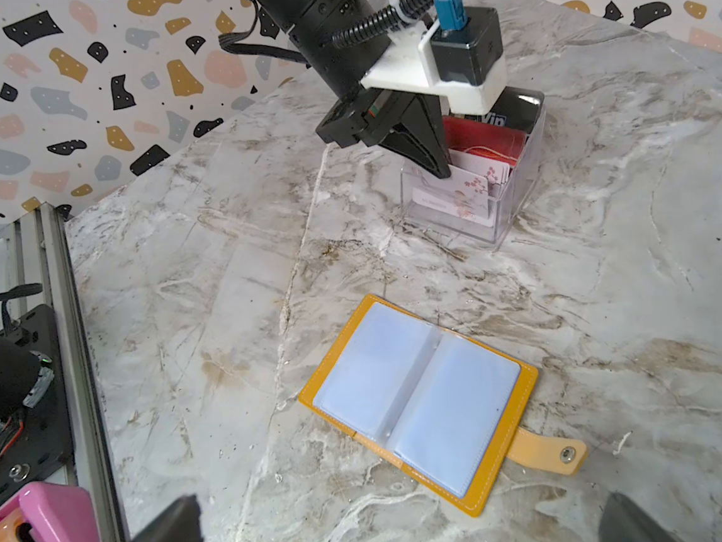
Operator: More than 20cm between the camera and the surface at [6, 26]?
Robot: Yes.
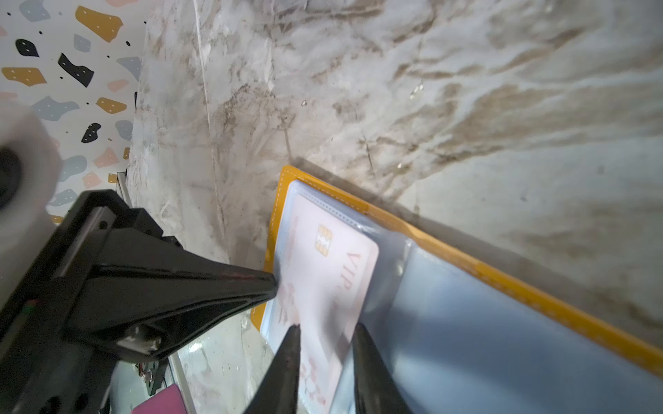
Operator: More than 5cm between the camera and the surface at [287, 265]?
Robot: Yes.
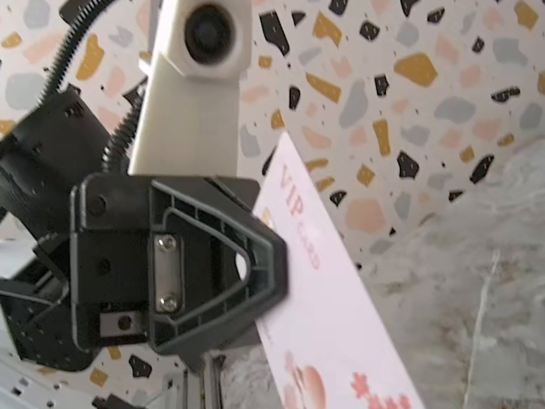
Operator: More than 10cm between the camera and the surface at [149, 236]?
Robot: Yes.
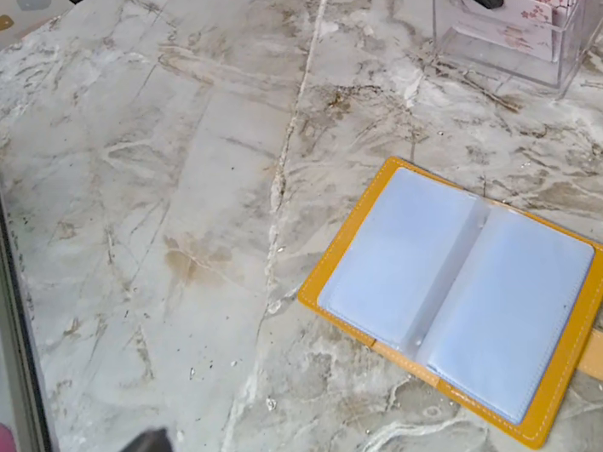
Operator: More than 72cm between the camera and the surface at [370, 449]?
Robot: No.
